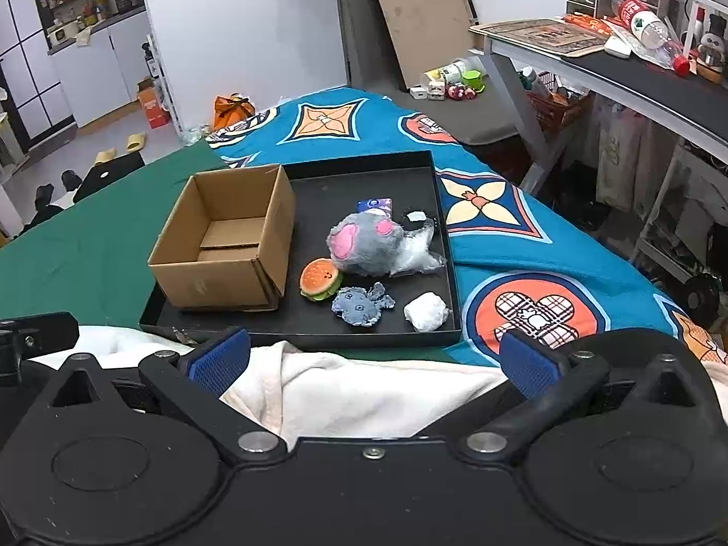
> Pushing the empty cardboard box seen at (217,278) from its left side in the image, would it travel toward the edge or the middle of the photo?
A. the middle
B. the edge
A. the middle
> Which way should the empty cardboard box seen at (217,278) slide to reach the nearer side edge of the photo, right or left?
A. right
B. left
B. left
